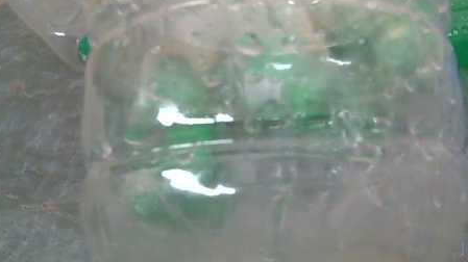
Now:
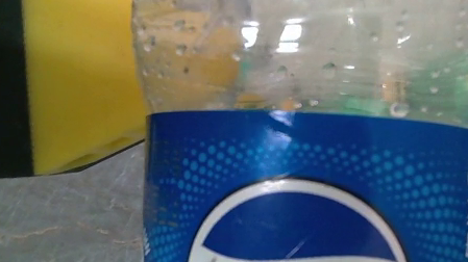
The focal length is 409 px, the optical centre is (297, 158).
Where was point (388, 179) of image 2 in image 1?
moved
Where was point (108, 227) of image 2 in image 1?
[18, 191]
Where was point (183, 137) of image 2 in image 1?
moved
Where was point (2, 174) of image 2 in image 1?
moved
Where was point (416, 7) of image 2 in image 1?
out of view
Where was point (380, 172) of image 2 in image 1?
moved
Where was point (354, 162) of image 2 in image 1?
moved
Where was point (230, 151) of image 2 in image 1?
moved
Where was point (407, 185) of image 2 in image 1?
moved
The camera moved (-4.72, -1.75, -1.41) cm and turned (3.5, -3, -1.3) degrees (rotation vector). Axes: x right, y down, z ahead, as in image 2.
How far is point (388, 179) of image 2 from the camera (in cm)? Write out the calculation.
Same point in image 1: it moved, so can't triangulate
Estimated depth ≈ 4.9 cm
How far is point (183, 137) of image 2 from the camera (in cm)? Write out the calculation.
Same point in image 1: it moved, so can't triangulate
Estimated depth ≈ 5.4 cm
